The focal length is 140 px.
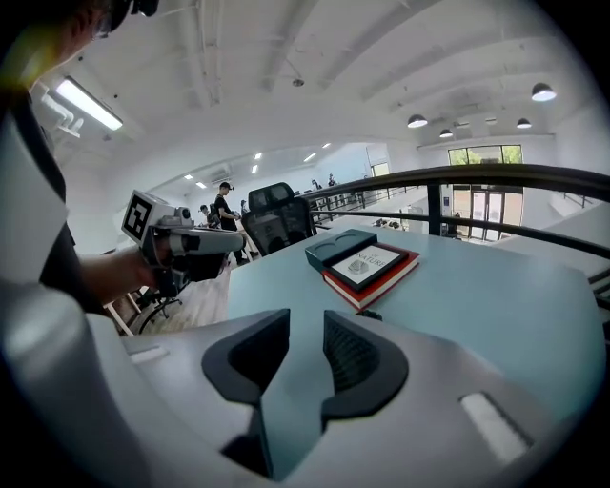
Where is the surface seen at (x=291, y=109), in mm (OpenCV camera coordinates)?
(-396, -2997, 2598)

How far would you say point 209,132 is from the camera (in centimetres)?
206.6

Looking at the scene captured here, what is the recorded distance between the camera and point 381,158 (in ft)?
15.240

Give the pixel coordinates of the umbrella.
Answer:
(370,314)

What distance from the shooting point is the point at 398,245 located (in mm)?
506

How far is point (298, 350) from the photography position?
24.4cm

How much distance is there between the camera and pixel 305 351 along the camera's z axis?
0.785 ft

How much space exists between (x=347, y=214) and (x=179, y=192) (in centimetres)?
634.5

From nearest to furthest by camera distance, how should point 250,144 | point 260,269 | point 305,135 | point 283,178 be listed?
point 260,269 < point 250,144 < point 305,135 < point 283,178

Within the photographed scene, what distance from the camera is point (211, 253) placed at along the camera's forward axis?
0.178m

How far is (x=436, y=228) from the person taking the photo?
0.547 meters

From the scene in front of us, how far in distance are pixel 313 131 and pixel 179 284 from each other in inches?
152.14

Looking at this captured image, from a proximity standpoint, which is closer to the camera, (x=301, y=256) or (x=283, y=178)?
(x=301, y=256)

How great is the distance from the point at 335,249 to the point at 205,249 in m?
0.385

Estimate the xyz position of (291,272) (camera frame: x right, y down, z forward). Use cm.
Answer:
(-6.9, 12.8, 55.8)

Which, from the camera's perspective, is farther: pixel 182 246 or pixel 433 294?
pixel 433 294

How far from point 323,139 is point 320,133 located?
159 mm

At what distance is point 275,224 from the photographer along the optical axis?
106.8 centimetres
